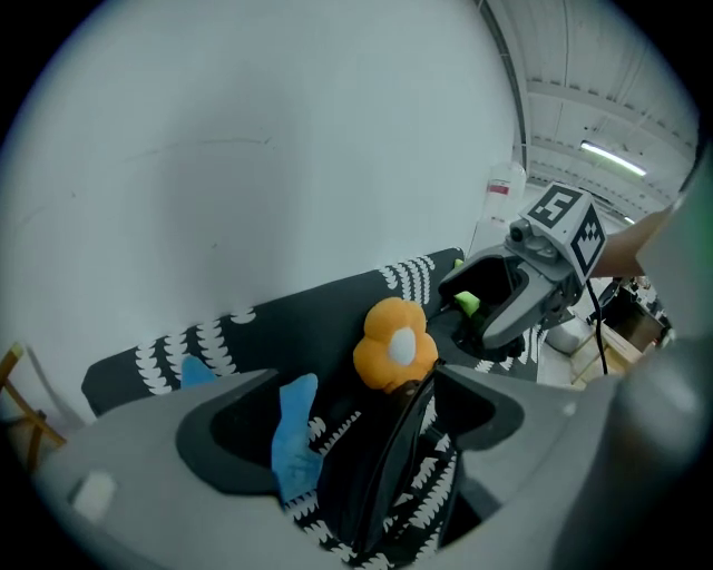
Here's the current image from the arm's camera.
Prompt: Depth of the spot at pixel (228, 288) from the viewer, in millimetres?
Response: 257 millimetres from the camera.

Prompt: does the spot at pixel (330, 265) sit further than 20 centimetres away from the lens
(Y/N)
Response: Y

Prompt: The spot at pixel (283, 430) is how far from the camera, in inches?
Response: 7.8 inches from the camera.

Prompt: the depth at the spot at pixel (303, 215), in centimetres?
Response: The spot at pixel (303, 215) sits about 29.8 centimetres away.

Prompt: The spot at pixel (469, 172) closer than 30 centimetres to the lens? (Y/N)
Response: N

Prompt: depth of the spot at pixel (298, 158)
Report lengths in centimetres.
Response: The depth is 24.3 centimetres.

